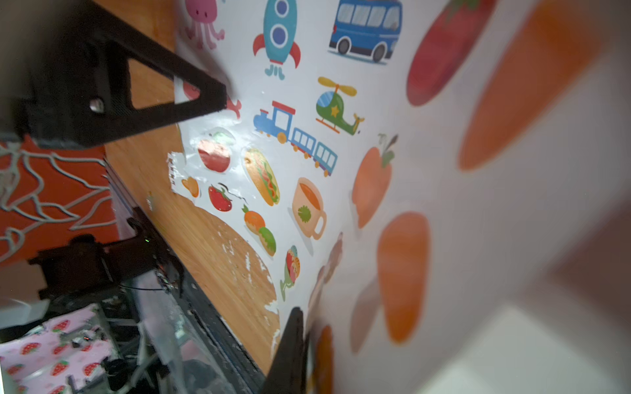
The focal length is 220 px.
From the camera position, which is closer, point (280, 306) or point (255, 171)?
point (255, 171)

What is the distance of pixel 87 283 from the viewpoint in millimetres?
311

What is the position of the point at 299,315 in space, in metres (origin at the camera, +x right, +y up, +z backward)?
(-0.004, -0.045, -0.086)

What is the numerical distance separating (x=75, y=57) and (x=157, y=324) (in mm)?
697

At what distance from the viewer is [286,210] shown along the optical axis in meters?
0.17

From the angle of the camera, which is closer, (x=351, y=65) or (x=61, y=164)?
(x=351, y=65)

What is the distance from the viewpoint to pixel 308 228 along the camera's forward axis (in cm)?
15.8

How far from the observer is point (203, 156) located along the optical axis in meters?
0.22

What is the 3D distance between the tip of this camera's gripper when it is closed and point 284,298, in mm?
114

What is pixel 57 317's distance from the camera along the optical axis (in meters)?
0.28

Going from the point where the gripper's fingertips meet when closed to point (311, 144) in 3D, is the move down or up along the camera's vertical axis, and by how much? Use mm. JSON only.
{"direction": "up", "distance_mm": 78}

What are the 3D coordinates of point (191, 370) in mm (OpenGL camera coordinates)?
(-256, -362, -480)

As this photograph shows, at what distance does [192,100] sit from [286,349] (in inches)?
5.79

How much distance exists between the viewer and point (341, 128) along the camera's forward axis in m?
0.12

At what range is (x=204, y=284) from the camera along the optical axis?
31.5 centimetres

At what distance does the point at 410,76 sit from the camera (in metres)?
0.09

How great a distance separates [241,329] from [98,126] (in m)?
0.25

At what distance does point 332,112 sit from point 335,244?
7.6 cm

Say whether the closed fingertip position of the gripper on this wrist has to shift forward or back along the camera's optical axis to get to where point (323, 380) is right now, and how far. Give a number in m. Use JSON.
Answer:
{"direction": "back", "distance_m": 0.024}

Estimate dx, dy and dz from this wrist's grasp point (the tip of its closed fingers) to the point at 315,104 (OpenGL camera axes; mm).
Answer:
(3, 98, -32)

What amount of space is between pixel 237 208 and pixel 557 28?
8.39 inches

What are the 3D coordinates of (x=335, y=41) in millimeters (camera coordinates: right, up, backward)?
(13, 71, -111)

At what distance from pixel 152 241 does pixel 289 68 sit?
40.8cm

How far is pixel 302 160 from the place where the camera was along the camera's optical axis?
144mm

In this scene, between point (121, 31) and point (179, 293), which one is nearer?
point (121, 31)

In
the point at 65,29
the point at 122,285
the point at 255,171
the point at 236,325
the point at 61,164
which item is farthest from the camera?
the point at 61,164

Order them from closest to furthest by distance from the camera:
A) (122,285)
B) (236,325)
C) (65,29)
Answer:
(65,29), (236,325), (122,285)
